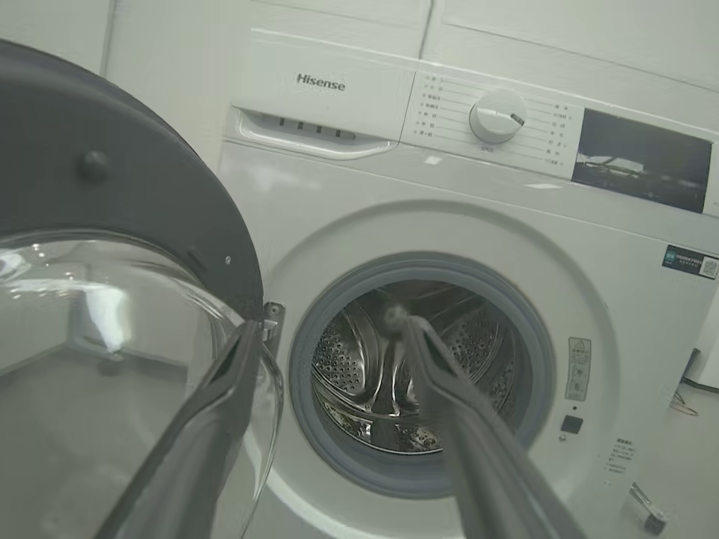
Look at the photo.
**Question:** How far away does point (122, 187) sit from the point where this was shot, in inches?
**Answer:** 7.5 inches

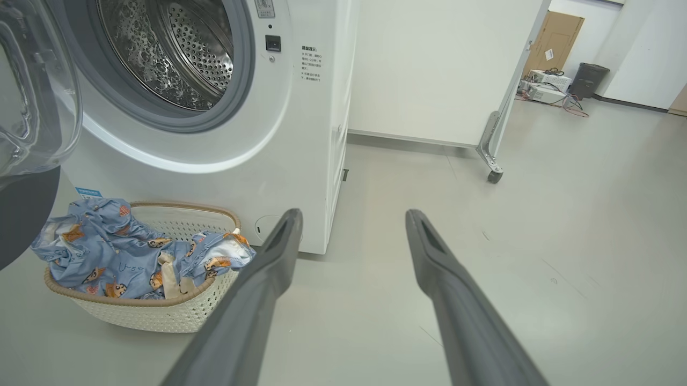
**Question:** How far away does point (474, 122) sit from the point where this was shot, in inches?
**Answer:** 41.9 inches

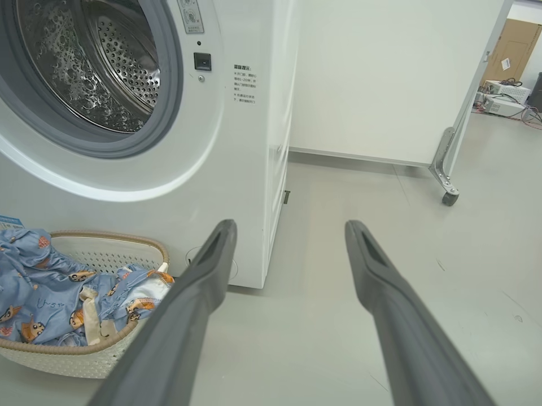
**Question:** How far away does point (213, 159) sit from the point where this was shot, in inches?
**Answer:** 16.9 inches

